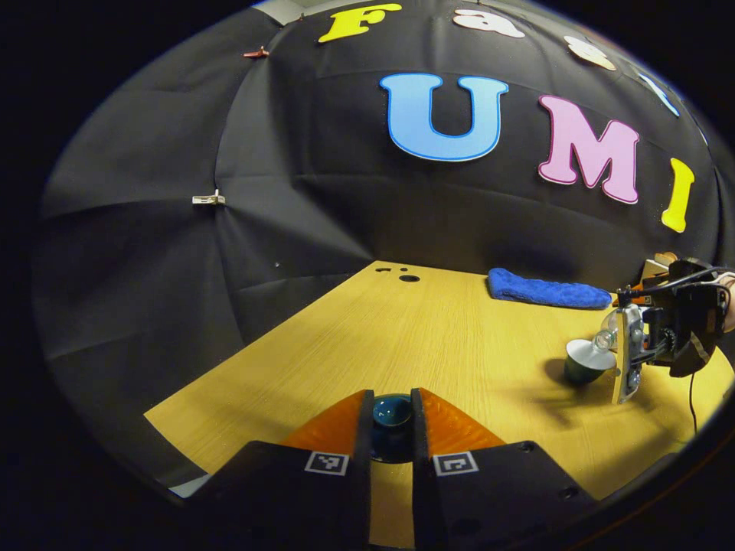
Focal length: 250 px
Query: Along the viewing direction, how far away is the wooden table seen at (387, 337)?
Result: 38.3 cm
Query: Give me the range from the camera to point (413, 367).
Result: 30.1 cm
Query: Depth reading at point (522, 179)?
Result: 52.1 cm
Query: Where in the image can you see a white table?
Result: not in the image
